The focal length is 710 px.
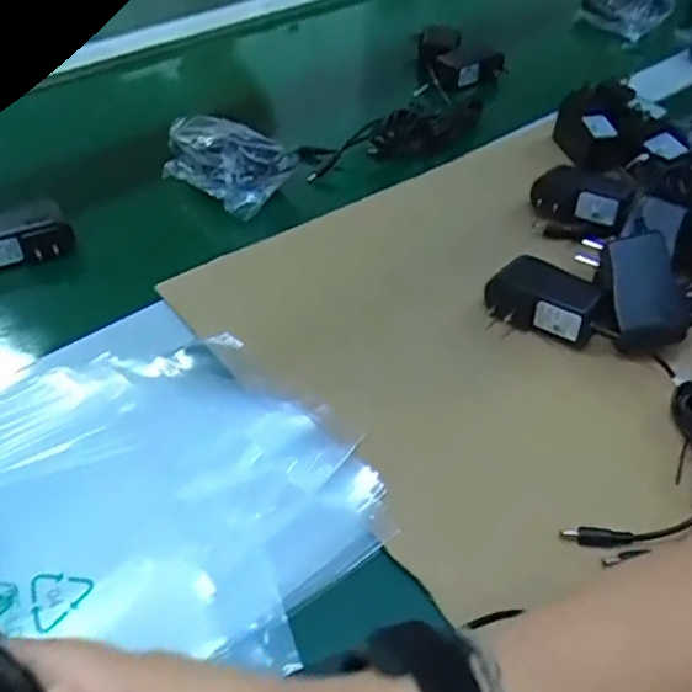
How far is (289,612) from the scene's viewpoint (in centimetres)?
34.3

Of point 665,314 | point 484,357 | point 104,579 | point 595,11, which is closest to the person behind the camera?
point 104,579

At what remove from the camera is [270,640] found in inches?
12.97

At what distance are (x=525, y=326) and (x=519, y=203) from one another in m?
0.121

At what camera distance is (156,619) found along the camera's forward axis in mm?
328

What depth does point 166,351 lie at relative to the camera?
0.456 m

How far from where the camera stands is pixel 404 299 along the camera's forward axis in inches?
19.79

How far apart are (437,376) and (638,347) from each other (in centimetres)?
13.0

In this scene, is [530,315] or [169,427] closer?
[169,427]

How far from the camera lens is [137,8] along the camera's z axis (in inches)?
42.42

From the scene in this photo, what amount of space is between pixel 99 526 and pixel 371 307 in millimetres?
238

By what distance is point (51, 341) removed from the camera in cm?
58.5

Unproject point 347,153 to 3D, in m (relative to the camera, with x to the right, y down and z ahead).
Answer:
(0.002, -0.179, 0.658)

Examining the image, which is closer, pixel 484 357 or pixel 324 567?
pixel 324 567

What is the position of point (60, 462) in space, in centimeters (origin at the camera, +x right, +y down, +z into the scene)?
(-15.8, 6.5, 39.4)

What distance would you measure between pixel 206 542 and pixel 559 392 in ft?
0.793

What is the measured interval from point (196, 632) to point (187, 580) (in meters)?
0.026

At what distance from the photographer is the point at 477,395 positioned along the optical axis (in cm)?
48.1

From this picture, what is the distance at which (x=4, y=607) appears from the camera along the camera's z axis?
335 millimetres

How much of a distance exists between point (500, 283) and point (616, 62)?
22.36 inches

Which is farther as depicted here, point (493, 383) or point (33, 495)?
point (493, 383)

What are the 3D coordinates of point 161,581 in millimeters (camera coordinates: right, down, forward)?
(-89, 114, 342)

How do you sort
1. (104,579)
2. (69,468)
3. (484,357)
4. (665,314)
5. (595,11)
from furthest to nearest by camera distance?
(595,11) → (484,357) → (665,314) → (69,468) → (104,579)
